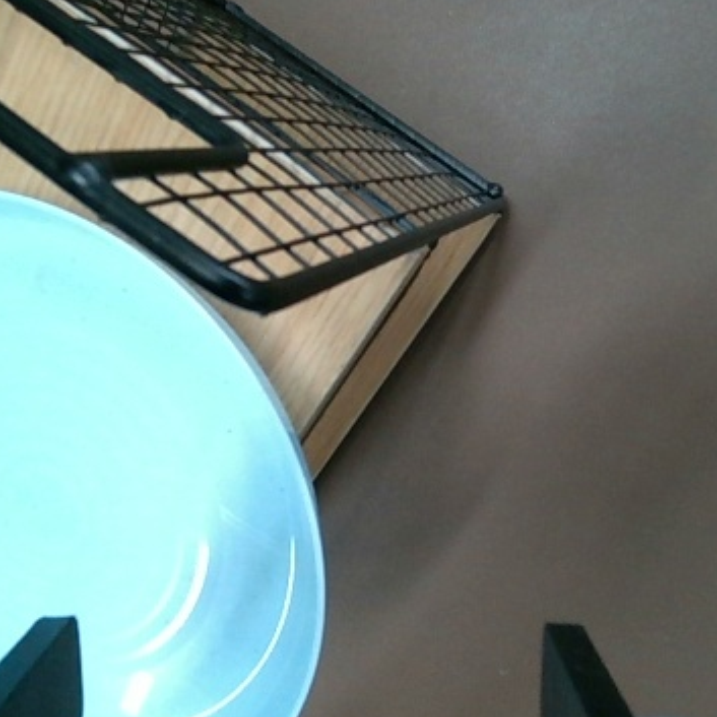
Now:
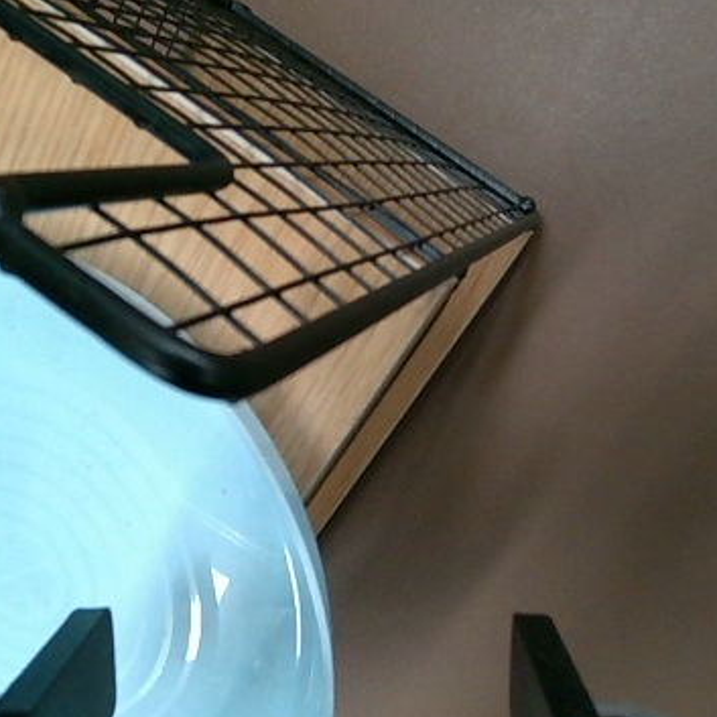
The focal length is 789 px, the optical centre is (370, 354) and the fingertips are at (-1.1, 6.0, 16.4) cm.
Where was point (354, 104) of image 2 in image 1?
[339, 98]
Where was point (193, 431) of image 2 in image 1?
[203, 379]
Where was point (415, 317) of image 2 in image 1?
[393, 281]
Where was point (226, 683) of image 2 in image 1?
[229, 601]
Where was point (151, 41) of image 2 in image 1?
[166, 43]
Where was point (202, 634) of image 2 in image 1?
[209, 558]
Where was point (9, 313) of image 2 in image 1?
[41, 278]
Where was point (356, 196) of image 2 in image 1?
[343, 177]
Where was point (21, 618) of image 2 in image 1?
[46, 548]
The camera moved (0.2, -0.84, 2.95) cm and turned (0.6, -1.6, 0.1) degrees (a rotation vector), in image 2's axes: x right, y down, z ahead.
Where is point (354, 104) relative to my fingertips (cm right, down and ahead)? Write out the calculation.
Match in image 1: (339, 98)
Lens distortion: small
With the camera's turn undone = (339, 98) rotated by (-0.6, 1.6, -0.1) degrees = (361, 107)
Shift in x = 361 - 354 = 7 px, too small to triangulate
Depth: about 29.7 cm
Right of the camera = (x - centre x) * depth / focal length = (354 - 370) * 29.7 / 789 = -0.6 cm
Down from the camera = (y - centre y) * depth / focal length = (104 - 354) * 29.7 / 789 = -9.4 cm
Offset = (right, down, depth) - fingertips = (-0.6, -9.4, 29.7) - (-1.1, 6.0, 16.4) = (0.5, -15.4, 13.3) cm
Between the fingers? no
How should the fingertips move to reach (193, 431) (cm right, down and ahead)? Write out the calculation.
Match in image 1: (203, 379)
Lens distortion: small
With the camera's turn undone = (203, 379) rotated by (-0.6, 1.6, -0.1) degrees = (226, 387)
Shift in y = 387 - 431 = -44 px
Pixels from centre = 387 - 354 = 33 px
Depth = (focal length * move down - pixels from centre * move ahead) / shift = (789 * (-0.84) - 33 * 2.95) / (-44) = (-662.76 - 97.35) / (-44) = -760.11 / (-44) = 17.3 cm
Right of the camera = (x - centre x) * depth / focal length = (193 - 370) * 17.3 / 789 = -3.9 cm
Down from the camera = (y - centre y) * depth / focal length = (431 - 354) * 17.3 / 789 = 1.7 cm
Offset = (right, down, depth) - fingertips = (-3.9, 1.7, 17.3) - (-1.1, 6.0, 16.4) = (-2.8, -4.3, 0.9) cm
Between the fingers? no
